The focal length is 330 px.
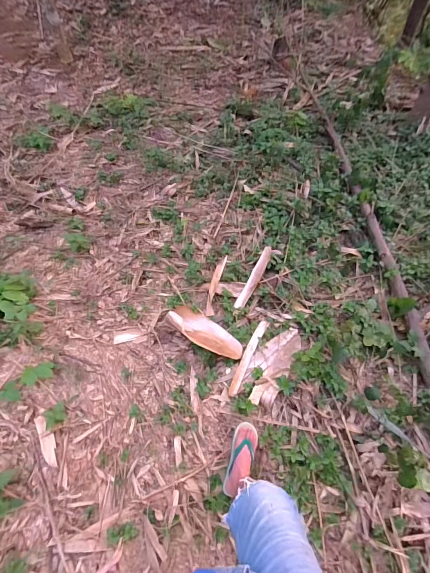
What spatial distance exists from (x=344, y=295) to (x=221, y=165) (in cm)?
120.2

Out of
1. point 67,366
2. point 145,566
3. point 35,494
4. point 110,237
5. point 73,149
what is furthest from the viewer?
point 73,149

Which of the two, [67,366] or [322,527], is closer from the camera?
[322,527]

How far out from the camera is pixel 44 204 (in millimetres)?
2079

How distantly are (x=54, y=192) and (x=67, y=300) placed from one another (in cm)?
82.1

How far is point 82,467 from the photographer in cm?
133.7

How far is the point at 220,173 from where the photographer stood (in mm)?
2222

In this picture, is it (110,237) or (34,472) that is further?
(110,237)

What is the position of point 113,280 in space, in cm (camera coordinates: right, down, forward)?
(-55.4, -3.5, 180.4)

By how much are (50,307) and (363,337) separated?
1568mm

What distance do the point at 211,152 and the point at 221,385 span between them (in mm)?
1638

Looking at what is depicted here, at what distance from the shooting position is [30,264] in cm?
182.6

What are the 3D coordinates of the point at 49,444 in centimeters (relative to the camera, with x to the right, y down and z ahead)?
(-69.1, 65.8, 137.7)

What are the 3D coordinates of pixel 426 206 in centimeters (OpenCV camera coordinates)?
(130.4, -49.4, 203.9)

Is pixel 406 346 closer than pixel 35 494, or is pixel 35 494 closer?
pixel 35 494

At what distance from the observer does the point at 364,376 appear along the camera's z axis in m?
1.54

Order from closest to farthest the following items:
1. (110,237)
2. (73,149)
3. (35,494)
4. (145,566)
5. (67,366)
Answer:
(145,566)
(35,494)
(67,366)
(110,237)
(73,149)

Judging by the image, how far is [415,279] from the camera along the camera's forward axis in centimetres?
180.1

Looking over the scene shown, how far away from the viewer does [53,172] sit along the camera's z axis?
221.2 centimetres

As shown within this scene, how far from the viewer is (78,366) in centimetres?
154.8

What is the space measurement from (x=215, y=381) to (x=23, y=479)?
0.85 m

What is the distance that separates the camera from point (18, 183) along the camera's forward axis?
2168mm

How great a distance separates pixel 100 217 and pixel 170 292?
2.286ft
